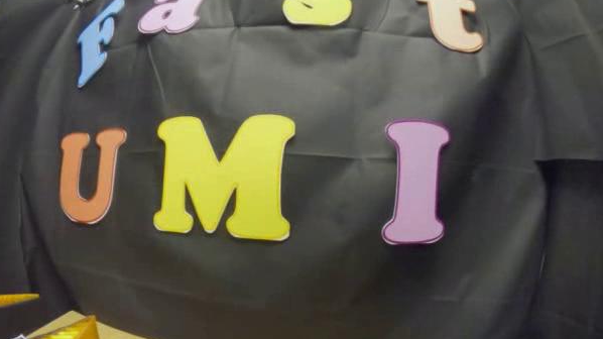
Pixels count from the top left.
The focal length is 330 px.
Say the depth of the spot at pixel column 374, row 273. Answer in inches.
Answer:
29.0
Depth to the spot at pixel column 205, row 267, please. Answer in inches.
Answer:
30.0
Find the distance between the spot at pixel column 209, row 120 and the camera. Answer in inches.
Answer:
32.3
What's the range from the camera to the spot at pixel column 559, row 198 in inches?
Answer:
30.2
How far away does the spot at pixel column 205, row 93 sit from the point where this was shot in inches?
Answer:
32.7
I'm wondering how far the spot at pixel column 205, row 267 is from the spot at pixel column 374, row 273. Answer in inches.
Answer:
16.5
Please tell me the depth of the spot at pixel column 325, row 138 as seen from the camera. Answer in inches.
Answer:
30.9
